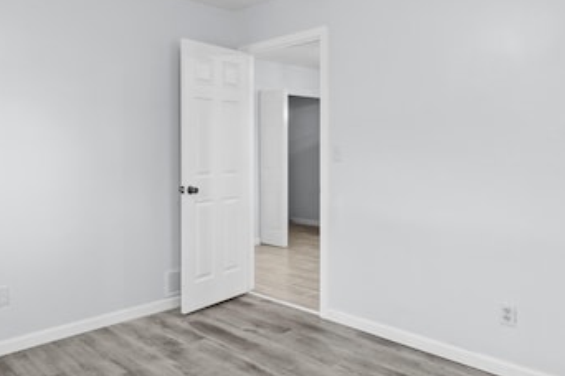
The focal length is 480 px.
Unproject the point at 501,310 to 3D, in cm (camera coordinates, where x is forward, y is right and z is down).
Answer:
(304, 118, 67)

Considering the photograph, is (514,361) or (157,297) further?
(157,297)

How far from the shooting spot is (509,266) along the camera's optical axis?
2.99 meters

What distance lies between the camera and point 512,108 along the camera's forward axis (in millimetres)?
2901

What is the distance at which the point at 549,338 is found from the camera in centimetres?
289

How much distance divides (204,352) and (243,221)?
53.8 inches

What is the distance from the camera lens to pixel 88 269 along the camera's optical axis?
324cm

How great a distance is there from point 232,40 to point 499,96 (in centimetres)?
224

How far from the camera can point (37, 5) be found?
9.29 ft

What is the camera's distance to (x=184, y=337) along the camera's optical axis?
3.28m

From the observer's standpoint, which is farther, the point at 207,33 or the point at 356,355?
the point at 207,33

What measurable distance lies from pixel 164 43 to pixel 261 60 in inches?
115

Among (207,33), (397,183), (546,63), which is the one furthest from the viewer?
(207,33)

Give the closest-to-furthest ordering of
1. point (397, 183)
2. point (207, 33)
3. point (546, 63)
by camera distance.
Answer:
1. point (546, 63)
2. point (397, 183)
3. point (207, 33)

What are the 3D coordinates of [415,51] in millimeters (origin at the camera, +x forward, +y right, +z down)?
(3228, 822, -880)

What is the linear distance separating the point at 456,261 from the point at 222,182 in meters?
1.77

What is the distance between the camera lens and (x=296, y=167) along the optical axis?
8.73 meters

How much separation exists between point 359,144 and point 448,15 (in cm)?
98

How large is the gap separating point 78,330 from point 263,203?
12.2 ft

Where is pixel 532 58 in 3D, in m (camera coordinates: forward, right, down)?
(2.82, 1.30, -0.71)

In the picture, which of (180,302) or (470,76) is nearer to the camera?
(470,76)

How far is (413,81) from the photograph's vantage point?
325 centimetres

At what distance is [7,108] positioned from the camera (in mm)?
2728
